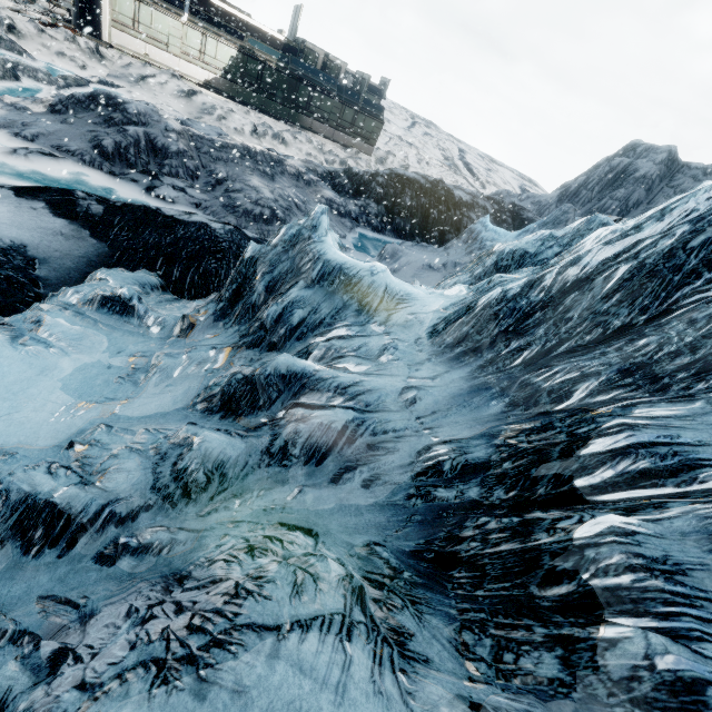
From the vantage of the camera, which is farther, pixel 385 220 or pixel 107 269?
pixel 385 220

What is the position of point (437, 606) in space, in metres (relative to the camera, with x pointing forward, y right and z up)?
(1.41, 0.32, -0.99)

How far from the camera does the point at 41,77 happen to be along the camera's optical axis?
1442 centimetres

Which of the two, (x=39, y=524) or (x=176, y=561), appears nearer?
(x=176, y=561)

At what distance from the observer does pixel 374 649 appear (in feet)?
3.92

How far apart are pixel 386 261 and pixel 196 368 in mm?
11324

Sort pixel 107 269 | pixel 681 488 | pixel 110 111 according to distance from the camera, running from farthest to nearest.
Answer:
pixel 110 111 > pixel 107 269 > pixel 681 488

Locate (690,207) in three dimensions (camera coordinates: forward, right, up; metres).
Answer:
(2.35, 2.20, 0.98)

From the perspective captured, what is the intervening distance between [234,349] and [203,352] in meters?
0.44

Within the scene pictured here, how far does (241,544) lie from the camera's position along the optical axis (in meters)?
2.12

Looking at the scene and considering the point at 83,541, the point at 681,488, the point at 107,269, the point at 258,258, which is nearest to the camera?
the point at 681,488

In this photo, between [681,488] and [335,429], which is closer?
[681,488]

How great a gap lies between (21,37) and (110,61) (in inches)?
159

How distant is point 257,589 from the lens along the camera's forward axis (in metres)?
1.33

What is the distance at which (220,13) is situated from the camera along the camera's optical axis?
2338cm

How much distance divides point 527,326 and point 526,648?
6.95ft

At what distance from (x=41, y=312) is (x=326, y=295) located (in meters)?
4.29

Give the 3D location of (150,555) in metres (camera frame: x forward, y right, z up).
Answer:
(2.34, -1.35, -1.31)

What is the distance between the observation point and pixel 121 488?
263 cm

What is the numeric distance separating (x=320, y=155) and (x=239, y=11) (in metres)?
11.3

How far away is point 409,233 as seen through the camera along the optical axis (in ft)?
61.2

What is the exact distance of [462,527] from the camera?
1793 mm

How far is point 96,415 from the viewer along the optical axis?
3.54 m
